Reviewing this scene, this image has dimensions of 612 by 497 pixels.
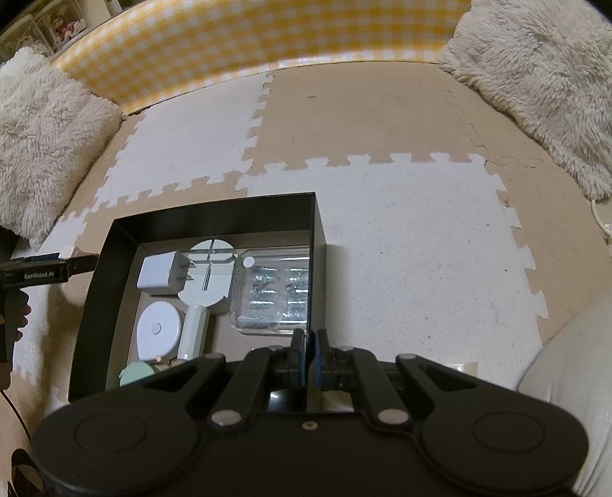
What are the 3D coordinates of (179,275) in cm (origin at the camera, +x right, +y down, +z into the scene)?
(-12.2, 0.9, 24.0)

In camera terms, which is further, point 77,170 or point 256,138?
point 77,170

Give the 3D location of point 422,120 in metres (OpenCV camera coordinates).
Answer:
(0.145, -0.191, 0.321)

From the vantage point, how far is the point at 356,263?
0.243 metres

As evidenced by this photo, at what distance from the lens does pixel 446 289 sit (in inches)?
8.63

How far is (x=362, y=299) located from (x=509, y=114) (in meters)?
0.366

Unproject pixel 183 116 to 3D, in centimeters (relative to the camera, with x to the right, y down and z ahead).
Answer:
(-23.3, -27.0, 42.7)

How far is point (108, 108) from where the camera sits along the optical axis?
43.3cm

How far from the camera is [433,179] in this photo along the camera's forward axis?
0.895 feet

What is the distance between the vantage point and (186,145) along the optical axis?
375 mm

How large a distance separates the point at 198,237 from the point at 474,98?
44.2cm

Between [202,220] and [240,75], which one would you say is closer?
[202,220]

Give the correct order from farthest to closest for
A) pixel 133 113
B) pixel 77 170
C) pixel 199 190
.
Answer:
pixel 133 113 → pixel 77 170 → pixel 199 190

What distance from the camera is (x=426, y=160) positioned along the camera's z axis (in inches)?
11.30

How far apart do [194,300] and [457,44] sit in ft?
1.777

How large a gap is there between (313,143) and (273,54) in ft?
0.900

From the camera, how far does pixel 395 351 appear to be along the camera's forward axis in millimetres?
204

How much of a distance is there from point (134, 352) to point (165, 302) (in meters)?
0.069

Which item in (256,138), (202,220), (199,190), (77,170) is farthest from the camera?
(77,170)

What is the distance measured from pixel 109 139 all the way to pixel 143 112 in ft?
0.318

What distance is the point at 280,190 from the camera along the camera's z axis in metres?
0.296

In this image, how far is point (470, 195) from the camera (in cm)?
25.8
